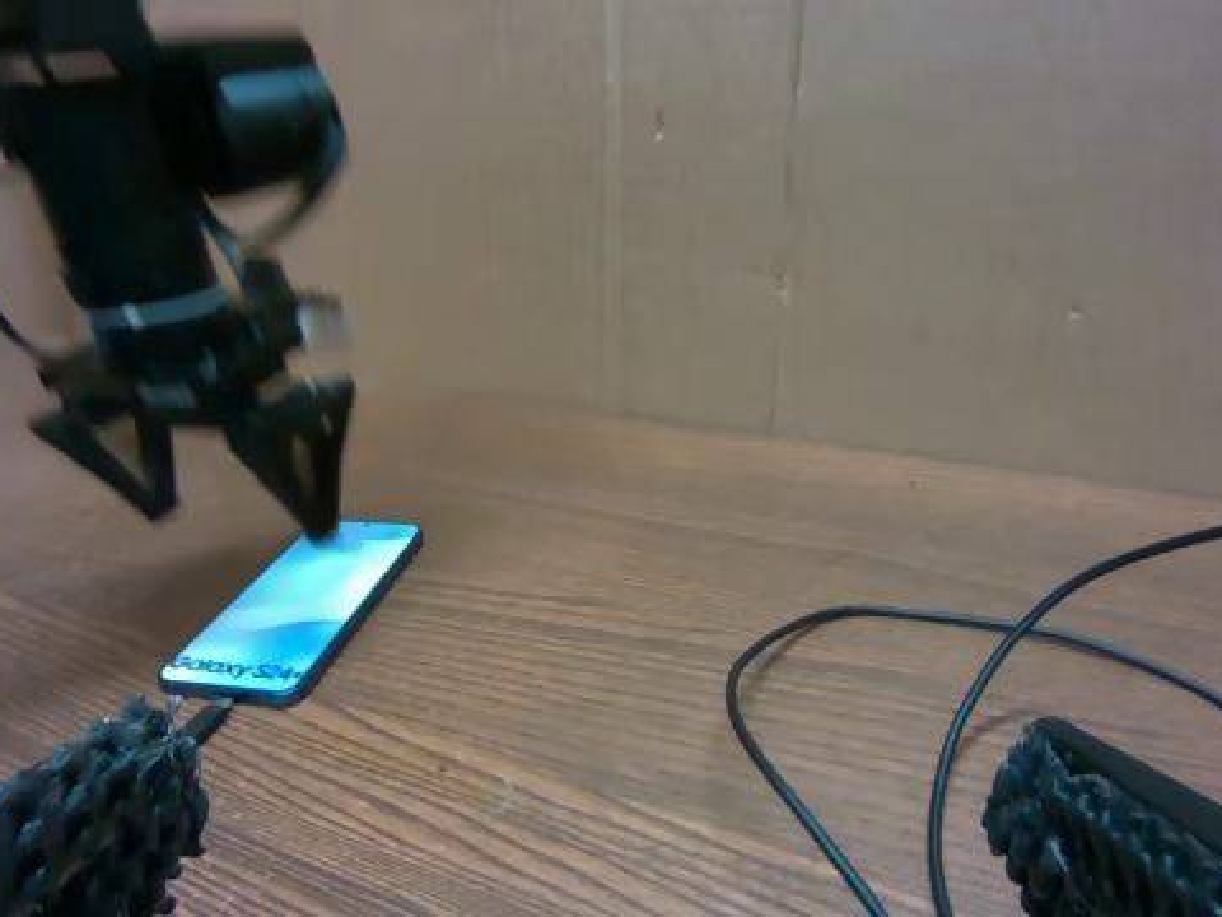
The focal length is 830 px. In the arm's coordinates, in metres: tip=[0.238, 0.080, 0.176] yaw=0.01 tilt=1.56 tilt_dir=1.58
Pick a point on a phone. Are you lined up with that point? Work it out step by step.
Phone: at (258, 658)
Where the gripper would land if lowered straight down: below the image
Error right in the image ≈ -0.180 m
Error up in the image ≈ 0.246 m
Image right, in the arm's axes = (cos(yaw), sin(yaw)) = (cos(0.01), sin(0.01)) = (1.000, 0.010)
Image up, in the arm's axes = (-sin(yaw), cos(yaw)) = (-0.010, 1.000)
Move = error right * image right + error up * image up = -0.180 * (1.000, 0.010) + 0.246 * (-0.010, 1.000) = (-0.182, 0.244) m
Goal = tip + move = (0.238, 0.080) + (-0.182, 0.244) = (0.056, 0.324) m
Length of the move = sqrt((-0.182)^2 + 0.244^2) = 0.304 m
Lined up (within 0.02 m)? 0.304 >= 0.02, so no
